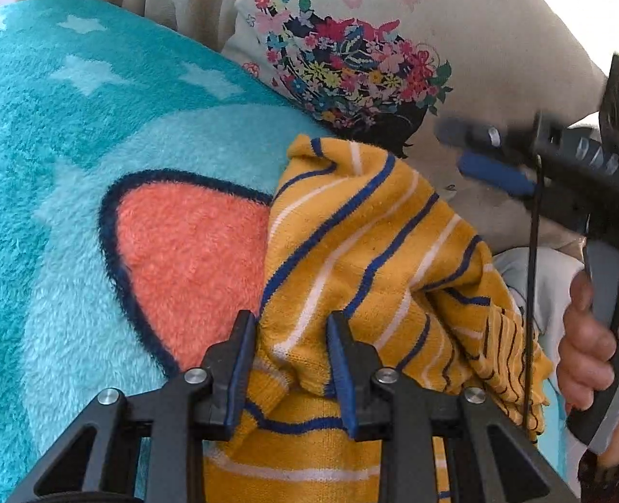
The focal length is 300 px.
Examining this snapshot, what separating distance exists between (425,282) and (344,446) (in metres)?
0.085

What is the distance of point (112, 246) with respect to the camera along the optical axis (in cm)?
10.2

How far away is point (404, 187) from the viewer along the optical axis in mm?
147

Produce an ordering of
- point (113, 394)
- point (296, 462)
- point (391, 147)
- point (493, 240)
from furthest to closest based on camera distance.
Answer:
point (493, 240) > point (391, 147) > point (296, 462) > point (113, 394)

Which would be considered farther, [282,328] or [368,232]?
[368,232]

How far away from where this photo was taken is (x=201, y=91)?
195 millimetres

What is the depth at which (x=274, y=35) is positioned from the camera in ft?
0.677

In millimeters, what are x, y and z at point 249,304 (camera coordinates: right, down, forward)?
(-27, 24, 131)

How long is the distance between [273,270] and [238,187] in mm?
67

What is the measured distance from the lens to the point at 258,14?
0.640ft

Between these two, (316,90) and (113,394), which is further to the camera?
(316,90)

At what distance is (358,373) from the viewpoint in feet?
0.269

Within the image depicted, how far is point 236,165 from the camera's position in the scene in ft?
0.572

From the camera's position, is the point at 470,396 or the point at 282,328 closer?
the point at 470,396

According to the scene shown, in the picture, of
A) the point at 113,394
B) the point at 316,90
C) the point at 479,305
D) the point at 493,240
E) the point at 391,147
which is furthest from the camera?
the point at 493,240

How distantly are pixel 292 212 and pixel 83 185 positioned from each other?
0.101m

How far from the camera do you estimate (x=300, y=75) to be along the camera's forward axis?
0.230 metres

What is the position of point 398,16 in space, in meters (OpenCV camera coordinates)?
(0.070, -0.174, 0.162)

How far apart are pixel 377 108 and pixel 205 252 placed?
0.645 feet

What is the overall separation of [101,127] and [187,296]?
109 mm

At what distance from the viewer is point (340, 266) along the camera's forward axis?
0.129 m

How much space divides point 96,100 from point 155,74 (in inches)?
2.54

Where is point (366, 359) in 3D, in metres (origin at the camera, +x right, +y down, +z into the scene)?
(0.018, 0.034, 0.088)
